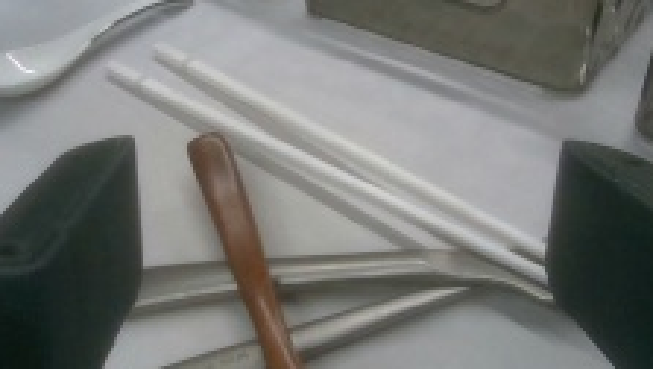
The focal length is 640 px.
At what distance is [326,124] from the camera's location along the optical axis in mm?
271

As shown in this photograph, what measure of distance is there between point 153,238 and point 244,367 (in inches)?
2.72

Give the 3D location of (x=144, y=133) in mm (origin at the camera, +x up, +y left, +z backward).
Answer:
(23, 82, -282)

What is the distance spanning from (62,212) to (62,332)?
14mm

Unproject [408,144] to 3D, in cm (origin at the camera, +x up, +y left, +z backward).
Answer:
(1.6, -3.2, -25.6)

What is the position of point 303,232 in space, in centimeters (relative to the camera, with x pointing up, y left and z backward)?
(-1.7, 0.9, -23.0)

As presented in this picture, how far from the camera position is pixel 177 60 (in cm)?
31.8

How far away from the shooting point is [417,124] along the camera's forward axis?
263 mm

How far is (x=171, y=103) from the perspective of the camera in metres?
0.293

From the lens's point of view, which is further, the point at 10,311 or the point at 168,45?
the point at 168,45

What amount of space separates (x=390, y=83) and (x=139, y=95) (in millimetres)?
122

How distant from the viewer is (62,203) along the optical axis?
0.250ft

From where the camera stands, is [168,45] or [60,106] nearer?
[60,106]

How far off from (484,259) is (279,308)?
6.7 cm

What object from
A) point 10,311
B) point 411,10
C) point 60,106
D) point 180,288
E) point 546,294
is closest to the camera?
point 10,311

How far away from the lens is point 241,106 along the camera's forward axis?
0.287 metres

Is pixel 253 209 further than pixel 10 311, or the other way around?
pixel 253 209

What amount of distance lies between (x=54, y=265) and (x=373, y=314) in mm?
143

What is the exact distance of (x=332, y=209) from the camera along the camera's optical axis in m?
0.236

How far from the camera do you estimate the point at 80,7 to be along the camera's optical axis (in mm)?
379

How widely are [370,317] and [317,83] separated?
12.8 centimetres

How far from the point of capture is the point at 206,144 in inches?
9.38

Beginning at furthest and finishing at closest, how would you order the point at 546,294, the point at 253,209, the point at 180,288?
the point at 253,209 → the point at 180,288 → the point at 546,294
